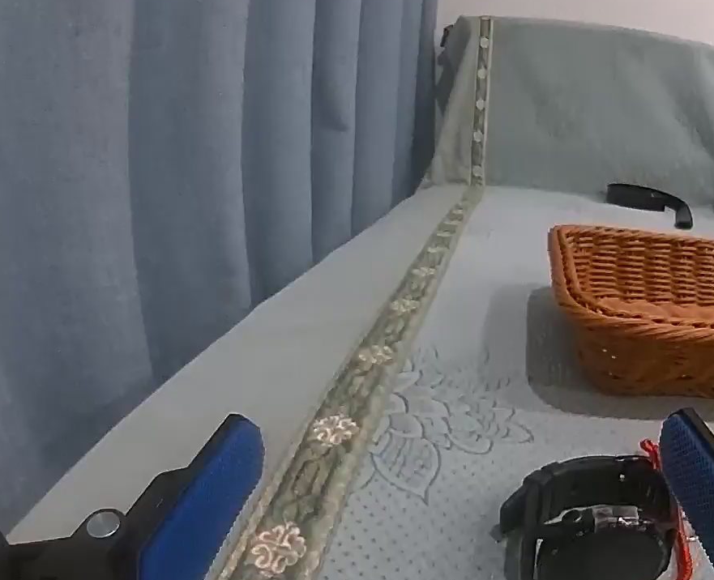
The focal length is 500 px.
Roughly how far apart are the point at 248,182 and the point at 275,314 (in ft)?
0.842

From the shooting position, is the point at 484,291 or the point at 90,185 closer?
the point at 90,185

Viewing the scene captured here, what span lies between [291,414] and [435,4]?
1303 millimetres

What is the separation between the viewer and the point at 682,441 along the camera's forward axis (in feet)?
0.285

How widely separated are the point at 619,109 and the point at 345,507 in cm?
117.2

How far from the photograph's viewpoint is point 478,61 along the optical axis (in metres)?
1.136

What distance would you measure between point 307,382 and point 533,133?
1.014 meters

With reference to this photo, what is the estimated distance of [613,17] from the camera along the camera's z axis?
3.606 feet

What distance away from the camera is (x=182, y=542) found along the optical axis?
0.257 feet

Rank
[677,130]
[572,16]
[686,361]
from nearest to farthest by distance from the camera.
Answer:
[686,361], [677,130], [572,16]

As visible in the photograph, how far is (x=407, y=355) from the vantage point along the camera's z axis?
1.097ft

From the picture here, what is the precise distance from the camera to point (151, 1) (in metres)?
0.369

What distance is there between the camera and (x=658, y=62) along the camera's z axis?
0.986m

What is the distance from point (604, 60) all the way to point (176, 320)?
1.130 metres

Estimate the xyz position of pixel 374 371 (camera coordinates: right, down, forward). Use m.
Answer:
(0.010, 0.052, 0.318)

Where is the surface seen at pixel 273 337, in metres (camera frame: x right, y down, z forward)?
(-0.066, 0.037, 0.386)

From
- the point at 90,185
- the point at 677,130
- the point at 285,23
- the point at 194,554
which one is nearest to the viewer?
the point at 194,554

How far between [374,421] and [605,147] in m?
1.063

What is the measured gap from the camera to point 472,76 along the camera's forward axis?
1144 mm

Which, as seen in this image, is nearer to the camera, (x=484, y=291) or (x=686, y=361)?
(x=686, y=361)

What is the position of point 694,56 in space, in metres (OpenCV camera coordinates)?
(0.828, -0.608, 0.950)

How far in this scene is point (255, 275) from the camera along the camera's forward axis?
0.670 meters
